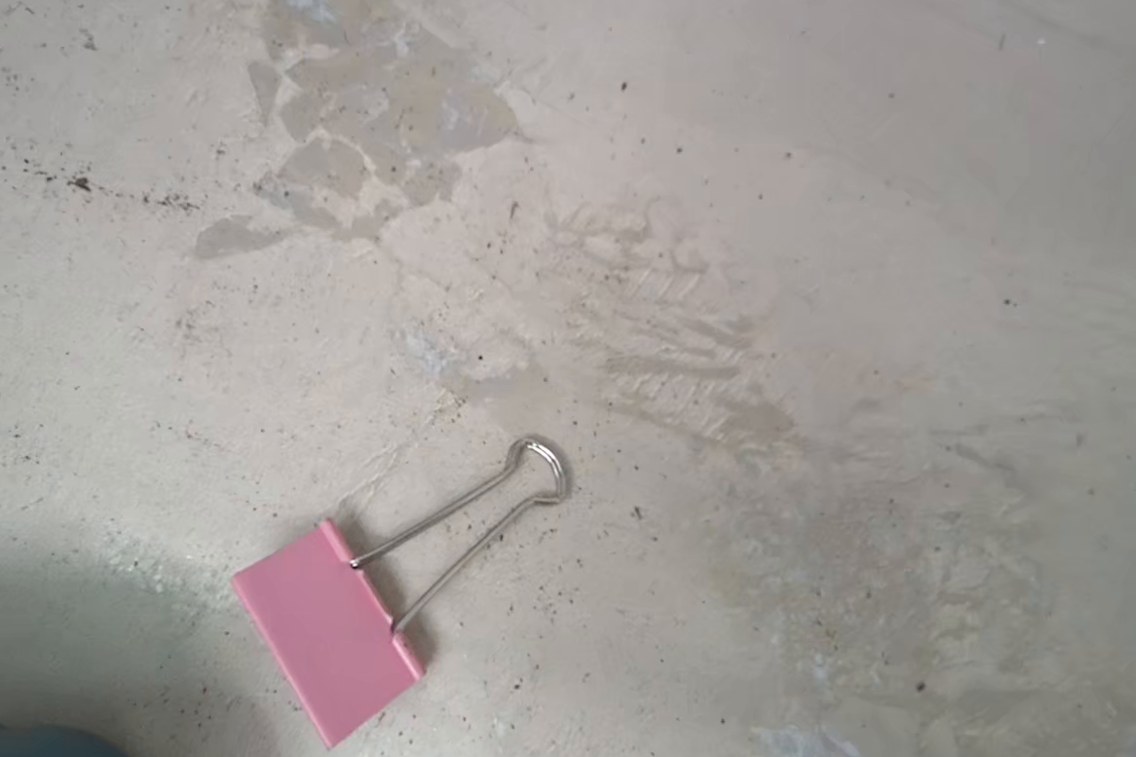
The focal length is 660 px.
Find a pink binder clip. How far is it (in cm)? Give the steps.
Location: (326, 624)
Opposite edges: (279, 663), (568, 489)
Size in pixels = √((568 − 279)² + (663 − 489)²) = 337 px
Physical size ≈ 9.4 cm
Depth = focal length × physical size / size in pixels = 660 × 9.4 / 337 = 18.4 cm
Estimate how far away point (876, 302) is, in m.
0.205
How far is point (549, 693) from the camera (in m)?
0.190
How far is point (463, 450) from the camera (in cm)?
20.5
